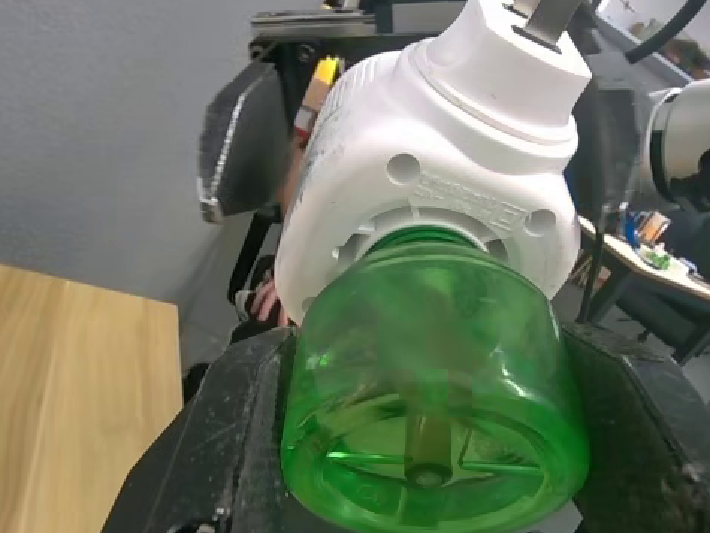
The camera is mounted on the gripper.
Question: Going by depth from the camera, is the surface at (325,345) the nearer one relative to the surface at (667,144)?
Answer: Yes.

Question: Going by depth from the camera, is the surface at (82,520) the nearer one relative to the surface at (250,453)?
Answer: No.

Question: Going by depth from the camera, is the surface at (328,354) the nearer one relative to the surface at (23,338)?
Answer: Yes.

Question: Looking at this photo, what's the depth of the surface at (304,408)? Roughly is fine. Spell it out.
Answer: Eight centimetres.

